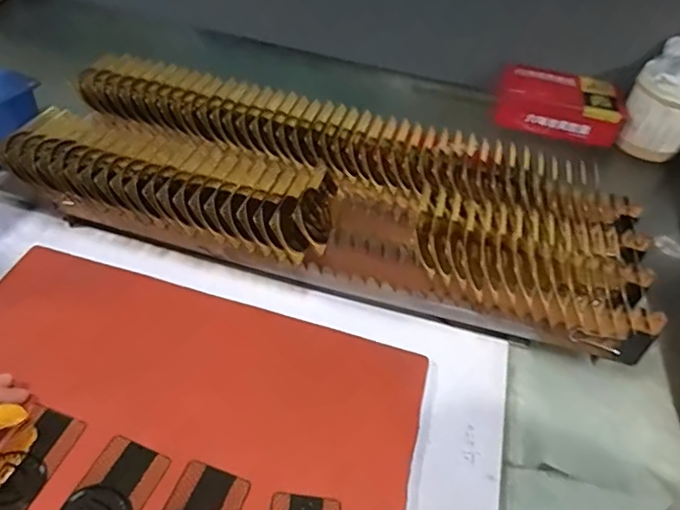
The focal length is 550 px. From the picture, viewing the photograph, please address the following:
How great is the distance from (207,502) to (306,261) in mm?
222

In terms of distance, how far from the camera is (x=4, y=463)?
400 mm

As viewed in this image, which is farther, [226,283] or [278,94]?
[278,94]

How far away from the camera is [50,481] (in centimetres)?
38.7

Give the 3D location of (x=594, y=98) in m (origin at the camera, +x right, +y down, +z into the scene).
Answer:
(0.370, -0.228, 0.803)

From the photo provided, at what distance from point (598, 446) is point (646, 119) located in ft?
1.670

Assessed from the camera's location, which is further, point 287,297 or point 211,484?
point 287,297

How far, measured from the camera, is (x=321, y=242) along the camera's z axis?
1.653 feet

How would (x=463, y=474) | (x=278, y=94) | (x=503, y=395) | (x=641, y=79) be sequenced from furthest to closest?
1. (x=641, y=79)
2. (x=278, y=94)
3. (x=503, y=395)
4. (x=463, y=474)

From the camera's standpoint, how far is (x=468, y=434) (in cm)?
46.0

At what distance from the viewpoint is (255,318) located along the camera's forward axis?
0.518 metres

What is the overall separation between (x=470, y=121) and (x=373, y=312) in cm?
50.1

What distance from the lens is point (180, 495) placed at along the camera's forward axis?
1.286ft

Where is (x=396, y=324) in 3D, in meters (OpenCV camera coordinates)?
(0.054, 0.067, 0.535)

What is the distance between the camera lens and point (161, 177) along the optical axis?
1.651 feet

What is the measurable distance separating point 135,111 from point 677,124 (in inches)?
27.86

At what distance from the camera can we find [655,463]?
1.527 feet

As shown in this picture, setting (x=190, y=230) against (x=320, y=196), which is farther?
(x=320, y=196)

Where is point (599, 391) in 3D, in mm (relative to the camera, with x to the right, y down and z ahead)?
(241, 127, 516)

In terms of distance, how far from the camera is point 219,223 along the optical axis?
0.484 m

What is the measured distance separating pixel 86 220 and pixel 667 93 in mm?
748

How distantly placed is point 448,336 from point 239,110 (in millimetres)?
319

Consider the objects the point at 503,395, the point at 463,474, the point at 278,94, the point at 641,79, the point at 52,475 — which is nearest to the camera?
the point at 52,475
